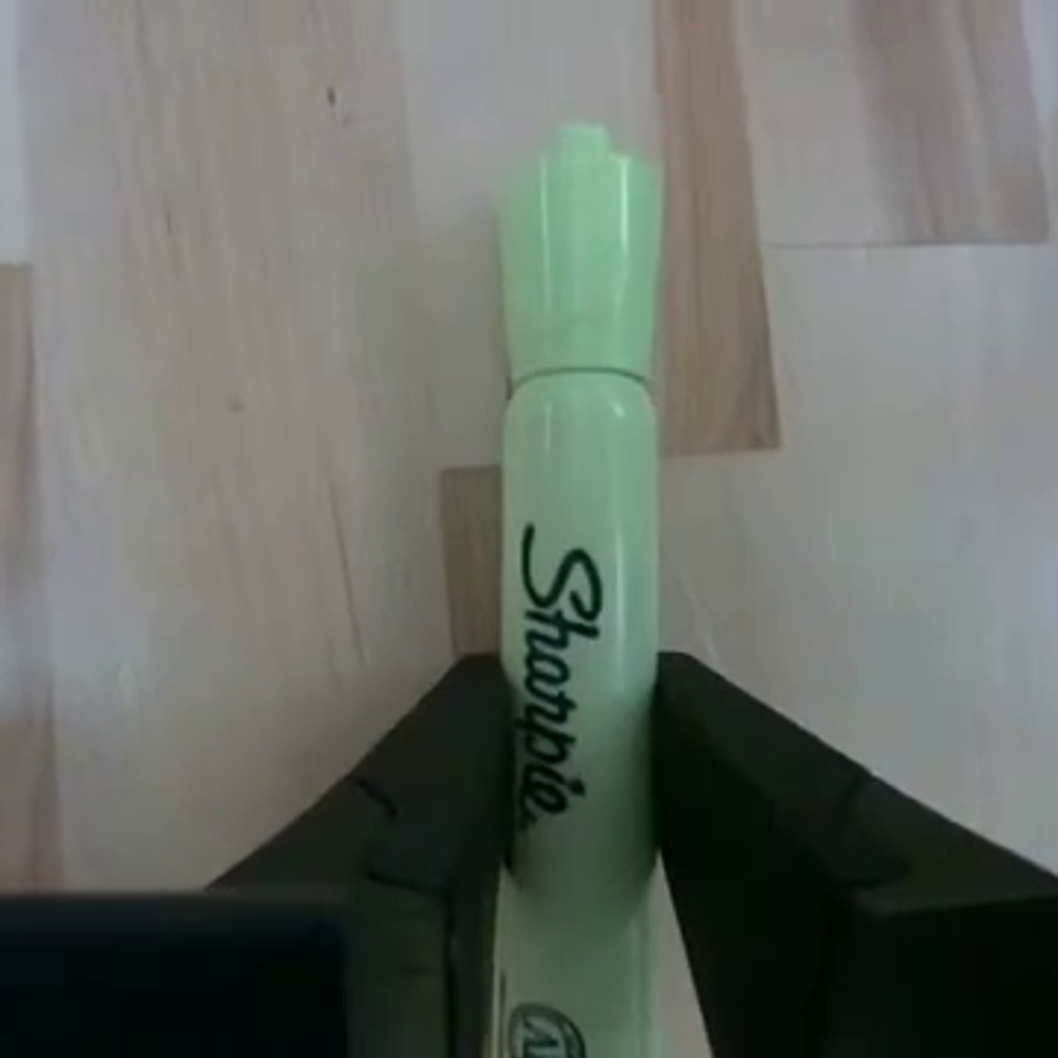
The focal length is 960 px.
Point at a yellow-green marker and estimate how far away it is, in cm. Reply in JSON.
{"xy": [574, 530], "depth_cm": 8.6}
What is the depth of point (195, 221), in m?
0.086
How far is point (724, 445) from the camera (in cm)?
9.2
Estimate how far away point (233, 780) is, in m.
0.084
